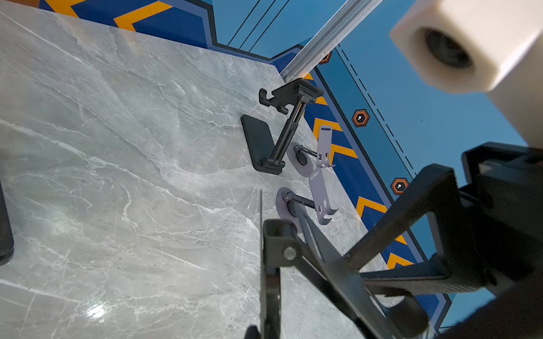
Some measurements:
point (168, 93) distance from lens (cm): 41
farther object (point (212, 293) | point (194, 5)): point (194, 5)
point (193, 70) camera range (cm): 48
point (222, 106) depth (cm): 49
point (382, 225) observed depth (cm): 14
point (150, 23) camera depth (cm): 44
